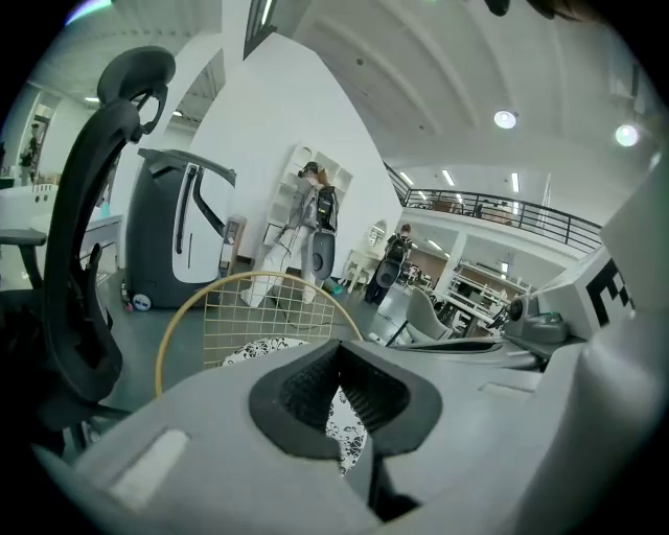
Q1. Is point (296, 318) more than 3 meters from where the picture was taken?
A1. No

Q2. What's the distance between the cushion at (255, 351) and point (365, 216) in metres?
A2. Best guess: 2.76 meters.

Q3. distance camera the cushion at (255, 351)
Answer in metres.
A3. About 0.36 meters.

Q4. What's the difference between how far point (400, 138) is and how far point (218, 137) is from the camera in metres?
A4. by 3.41 meters

